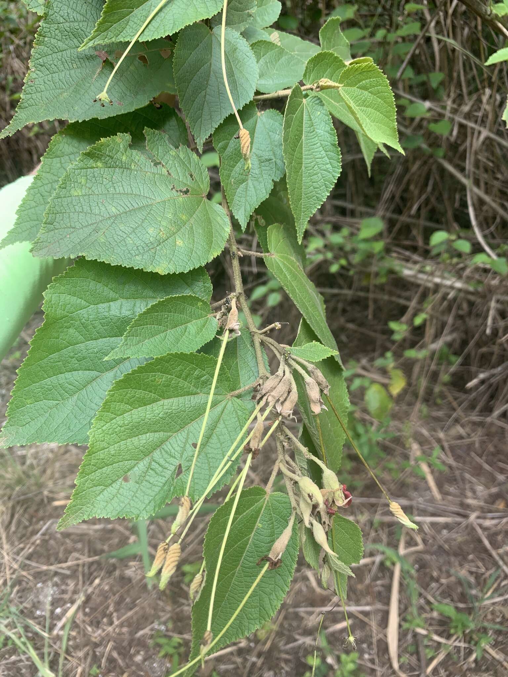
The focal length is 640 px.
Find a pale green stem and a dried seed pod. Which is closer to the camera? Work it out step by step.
Pale green stem: at (226, 539), depth ≈ 35.6 cm
Dried seed pod: at (170, 565), depth ≈ 31.9 cm
Compare the depths: 31.9 < 35.6
Closer to the camera: dried seed pod
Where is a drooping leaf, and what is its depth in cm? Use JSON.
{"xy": [135, 208], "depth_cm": 38.4}
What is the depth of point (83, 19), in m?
0.402
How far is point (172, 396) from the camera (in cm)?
37.1
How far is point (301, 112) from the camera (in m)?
0.420
